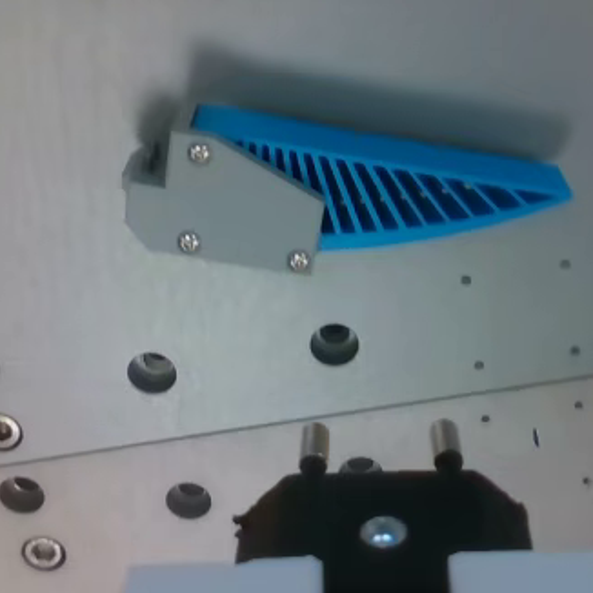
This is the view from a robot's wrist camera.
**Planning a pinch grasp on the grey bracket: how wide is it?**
3.8 cm or so.

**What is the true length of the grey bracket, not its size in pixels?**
I make the grey bracket about 6.1 cm.

